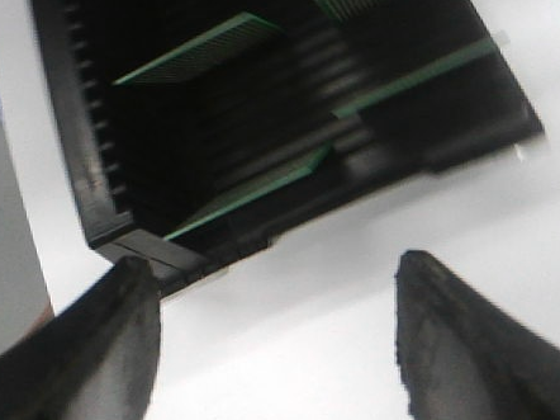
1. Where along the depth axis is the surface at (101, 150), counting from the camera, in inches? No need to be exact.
9 inches
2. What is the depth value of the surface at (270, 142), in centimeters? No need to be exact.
30 centimeters
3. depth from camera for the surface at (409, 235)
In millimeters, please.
294 millimeters
